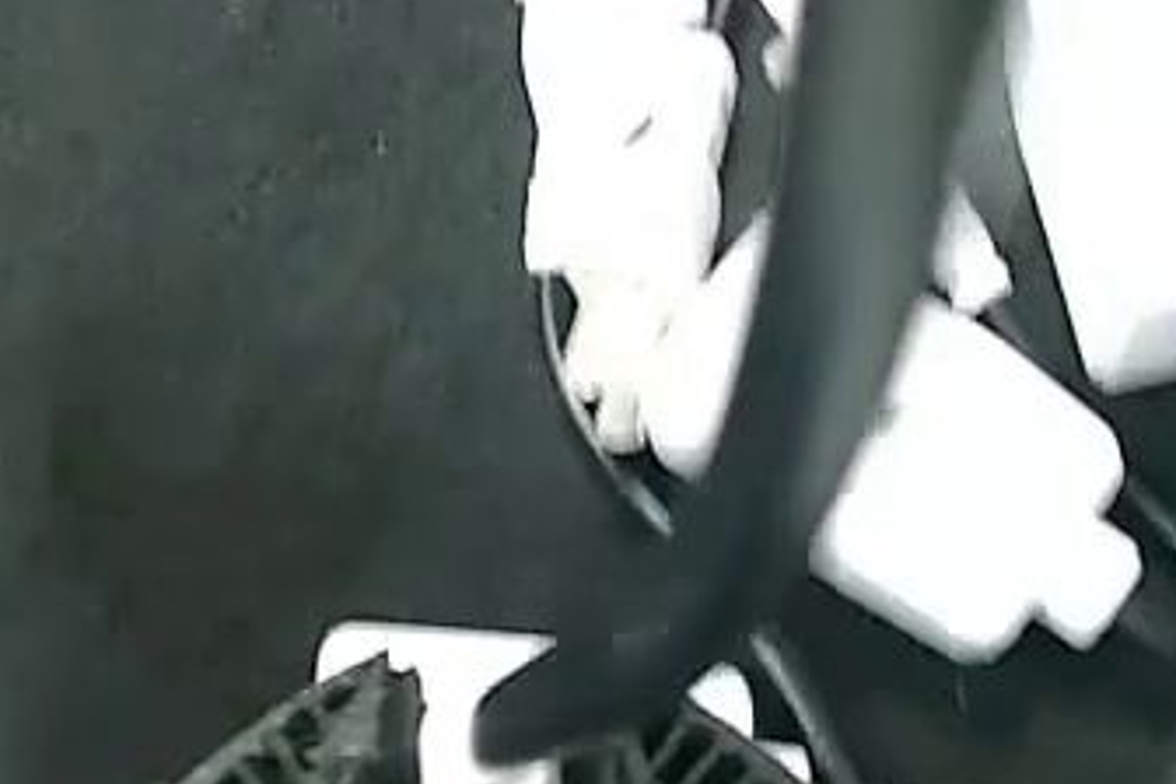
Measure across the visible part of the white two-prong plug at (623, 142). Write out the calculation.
Actual size ≈ 2.5 cm
Edge pixels: (538, 147), (723, 137)
Size in pixels = √((723 − 538)² + (147 − 137)²) = 185 px
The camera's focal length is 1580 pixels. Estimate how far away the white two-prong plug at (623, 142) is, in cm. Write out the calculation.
Depth = focal length × actual size ÷ size in pixels = 1580 × 2.5 ÷ 185 = 21.4 cm
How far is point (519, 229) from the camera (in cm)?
21.5
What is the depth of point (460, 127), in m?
0.221
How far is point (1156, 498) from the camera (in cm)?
18.9
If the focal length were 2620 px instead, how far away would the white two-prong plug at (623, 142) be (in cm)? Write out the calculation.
Depth = focal length × actual size ÷ size in pixels = 2620 × 2.5 ÷ 185 = 35.4 cm
